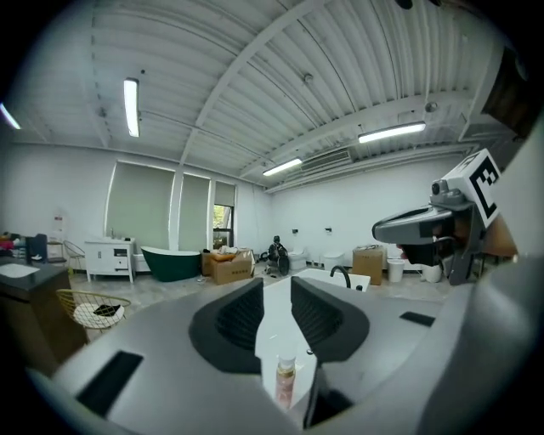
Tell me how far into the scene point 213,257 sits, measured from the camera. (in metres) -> 2.354 metres.
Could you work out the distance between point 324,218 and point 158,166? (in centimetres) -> 449.5 centimetres.
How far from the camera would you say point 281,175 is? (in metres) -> 3.973 metres.
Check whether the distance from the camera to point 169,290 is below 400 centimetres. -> Yes.
